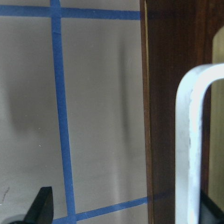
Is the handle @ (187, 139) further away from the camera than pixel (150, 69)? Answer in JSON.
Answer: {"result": false}
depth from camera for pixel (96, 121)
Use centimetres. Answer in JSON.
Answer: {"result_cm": 25.8}
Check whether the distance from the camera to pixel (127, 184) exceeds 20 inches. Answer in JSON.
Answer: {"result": false}
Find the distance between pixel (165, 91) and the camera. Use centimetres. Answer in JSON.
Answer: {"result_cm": 23.1}
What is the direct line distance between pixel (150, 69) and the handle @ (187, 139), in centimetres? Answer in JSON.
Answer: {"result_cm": 13.4}
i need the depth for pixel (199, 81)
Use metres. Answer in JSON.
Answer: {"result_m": 0.133}
